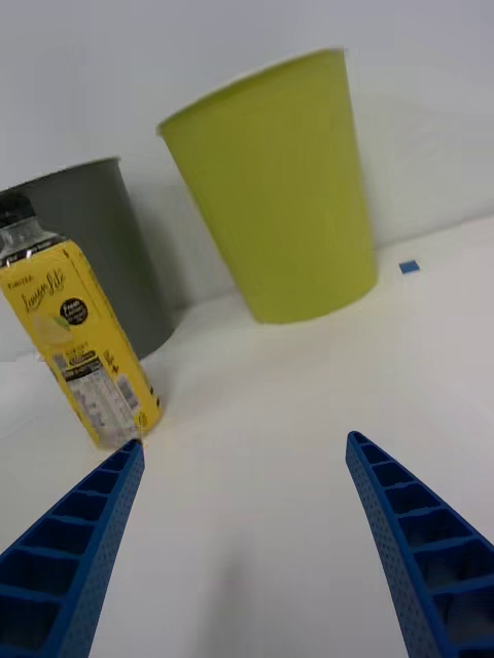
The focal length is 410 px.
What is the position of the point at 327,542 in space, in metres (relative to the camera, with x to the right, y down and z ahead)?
(0.039, 0.102, 0.192)

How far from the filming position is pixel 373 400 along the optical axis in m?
0.275

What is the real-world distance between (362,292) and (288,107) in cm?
19.9

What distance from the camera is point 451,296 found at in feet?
1.212

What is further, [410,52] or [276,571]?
[410,52]

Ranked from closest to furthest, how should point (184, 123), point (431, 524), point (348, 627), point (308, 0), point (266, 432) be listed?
point (431, 524) < point (348, 627) < point (266, 432) < point (184, 123) < point (308, 0)

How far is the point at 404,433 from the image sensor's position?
9.33 inches

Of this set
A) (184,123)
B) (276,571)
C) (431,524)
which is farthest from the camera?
(184,123)

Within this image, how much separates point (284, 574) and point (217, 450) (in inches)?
4.39

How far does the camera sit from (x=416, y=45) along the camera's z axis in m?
0.463

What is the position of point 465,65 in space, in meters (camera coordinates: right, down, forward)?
(0.257, -0.309, 0.466)

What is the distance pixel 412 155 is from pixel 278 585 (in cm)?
51.8

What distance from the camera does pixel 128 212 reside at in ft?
1.612

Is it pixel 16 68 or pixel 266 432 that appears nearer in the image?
pixel 266 432

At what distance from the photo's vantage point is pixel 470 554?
95 mm

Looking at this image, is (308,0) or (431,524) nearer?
(431,524)

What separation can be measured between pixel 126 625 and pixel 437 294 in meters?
0.352

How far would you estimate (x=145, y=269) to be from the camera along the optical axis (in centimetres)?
51.4

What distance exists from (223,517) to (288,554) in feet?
0.159

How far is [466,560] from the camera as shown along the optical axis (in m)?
0.095

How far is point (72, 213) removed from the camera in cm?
42.4

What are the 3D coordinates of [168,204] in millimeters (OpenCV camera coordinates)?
(-111, -181, 579)

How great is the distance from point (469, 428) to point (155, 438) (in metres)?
0.227
